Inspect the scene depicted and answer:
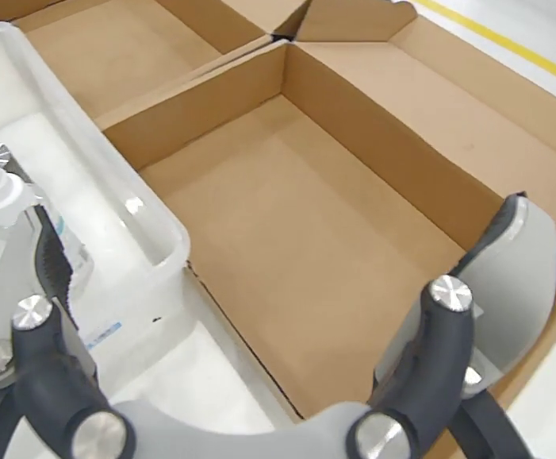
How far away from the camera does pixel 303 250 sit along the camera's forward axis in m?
0.33

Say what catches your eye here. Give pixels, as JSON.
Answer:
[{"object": "bottle", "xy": [2, 191]}, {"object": "tray", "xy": [145, 223]}]

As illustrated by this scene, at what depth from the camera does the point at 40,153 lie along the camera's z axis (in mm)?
361

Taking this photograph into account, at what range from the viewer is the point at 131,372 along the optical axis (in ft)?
0.92

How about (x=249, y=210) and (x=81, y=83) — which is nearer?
(x=249, y=210)

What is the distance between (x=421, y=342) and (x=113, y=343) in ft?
0.76

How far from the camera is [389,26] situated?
0.47 m

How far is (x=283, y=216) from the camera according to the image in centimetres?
34.8

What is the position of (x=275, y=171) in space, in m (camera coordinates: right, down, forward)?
(-0.005, -0.056, 0.370)

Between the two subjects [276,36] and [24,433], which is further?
[276,36]

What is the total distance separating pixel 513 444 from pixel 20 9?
630 millimetres

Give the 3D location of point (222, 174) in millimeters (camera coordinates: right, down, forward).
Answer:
(-56, -53, 363)

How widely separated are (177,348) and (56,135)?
0.833 feet

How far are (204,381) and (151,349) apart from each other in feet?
0.15

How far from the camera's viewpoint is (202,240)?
1.078 feet

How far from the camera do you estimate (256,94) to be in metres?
0.39

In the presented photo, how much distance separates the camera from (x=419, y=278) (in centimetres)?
33.0

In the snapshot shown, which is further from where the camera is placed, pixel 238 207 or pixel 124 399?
pixel 238 207
